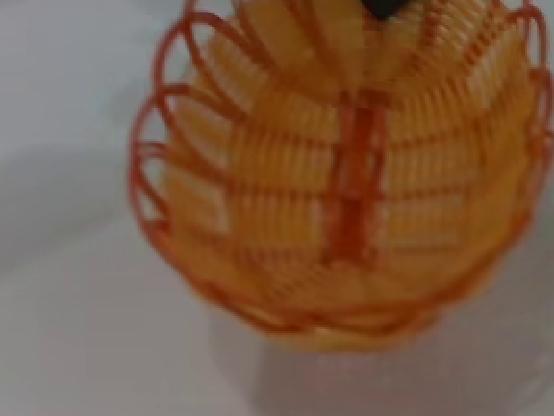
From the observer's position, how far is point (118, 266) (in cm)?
41.4

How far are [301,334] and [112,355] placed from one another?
81 millimetres

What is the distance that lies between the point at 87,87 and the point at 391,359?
232mm

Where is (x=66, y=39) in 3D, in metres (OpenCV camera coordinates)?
(-0.104, -0.083, 0.579)

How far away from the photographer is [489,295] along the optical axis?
1.257ft

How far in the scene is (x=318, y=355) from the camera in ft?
1.20

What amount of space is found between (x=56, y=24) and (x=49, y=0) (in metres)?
0.03

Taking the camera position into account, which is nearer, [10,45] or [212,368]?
[212,368]

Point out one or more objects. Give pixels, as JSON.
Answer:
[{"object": "basket", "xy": [347, 162]}]

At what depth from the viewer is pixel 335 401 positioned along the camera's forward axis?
0.35 metres

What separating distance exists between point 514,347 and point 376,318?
64 mm

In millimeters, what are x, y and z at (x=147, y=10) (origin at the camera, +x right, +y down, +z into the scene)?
(-67, -102, 602)

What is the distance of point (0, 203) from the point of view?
455 mm

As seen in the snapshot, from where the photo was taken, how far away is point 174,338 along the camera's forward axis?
379 mm

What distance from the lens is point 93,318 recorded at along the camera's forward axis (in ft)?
1.28

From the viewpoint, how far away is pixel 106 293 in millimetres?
402
